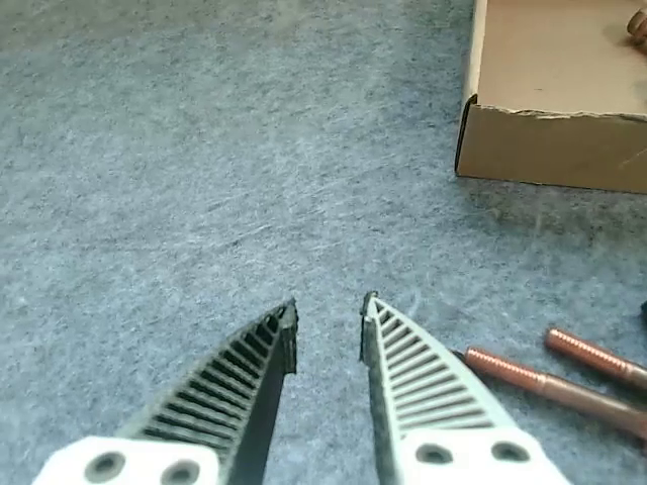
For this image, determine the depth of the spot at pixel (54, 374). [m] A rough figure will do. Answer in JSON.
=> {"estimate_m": 0.21}
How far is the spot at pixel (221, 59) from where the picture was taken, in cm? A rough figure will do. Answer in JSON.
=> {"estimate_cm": 30}
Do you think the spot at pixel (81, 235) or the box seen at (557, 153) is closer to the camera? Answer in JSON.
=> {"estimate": "box seen at (557, 153)"}
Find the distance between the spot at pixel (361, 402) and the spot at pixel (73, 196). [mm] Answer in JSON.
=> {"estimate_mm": 198}
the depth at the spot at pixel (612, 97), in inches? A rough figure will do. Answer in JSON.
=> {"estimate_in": 9}
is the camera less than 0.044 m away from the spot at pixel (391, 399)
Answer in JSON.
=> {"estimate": false}
